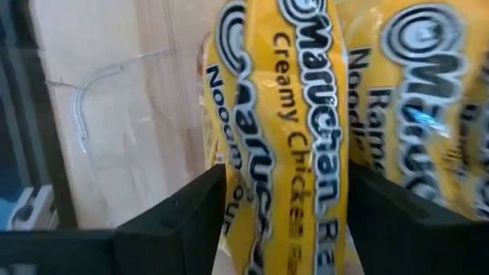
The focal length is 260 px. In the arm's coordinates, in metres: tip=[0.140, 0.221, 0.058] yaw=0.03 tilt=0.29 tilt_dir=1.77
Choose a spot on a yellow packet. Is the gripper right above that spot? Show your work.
Yellow packet: pixel (281, 131)
Going straight down, the gripper lands at: (282, 174)
Offset right in the picture ≈ -0.002 m
Offset up in the picture ≈ 0.021 m
Picture right, in the arm's axes = (cos(yaw), sin(yaw)) = (cos(0.03), sin(0.03)) = (1.000, 0.030)
Picture up, in the arm's axes = (-sin(yaw), cos(yaw)) = (-0.030, 1.000)
Move = offset right · picture right + offset up · picture up = -0.002 · (1.000, 0.030) + 0.021 · (-0.030, 1.000) = (-0.003, 0.021) m
Goal = tip + move = (0.140, 0.221) + (-0.003, 0.021) = (0.137, 0.242) m
Distance to move = √((-0.003)² + 0.021²) = 0.021 m
Lined up (within 0.02 m)? 0.021 ≥ 0.02, so no
